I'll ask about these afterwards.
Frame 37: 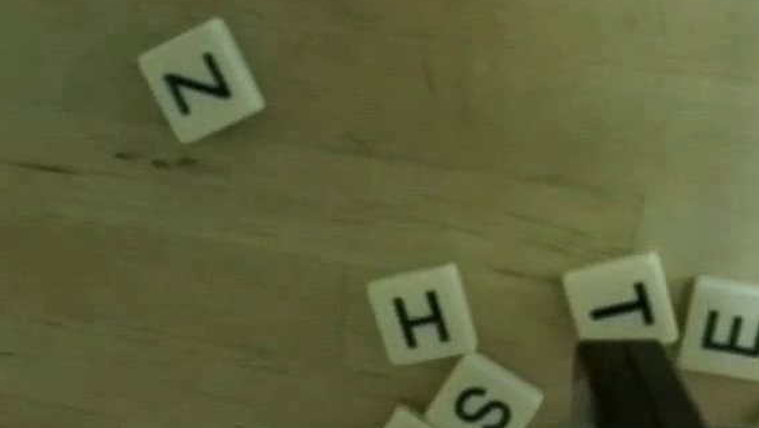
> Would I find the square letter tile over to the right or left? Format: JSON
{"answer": "left"}
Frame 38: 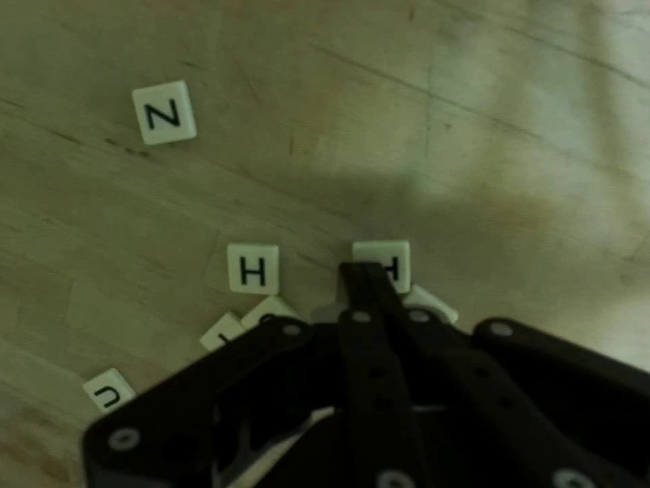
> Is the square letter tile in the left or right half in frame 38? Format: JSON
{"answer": "left"}
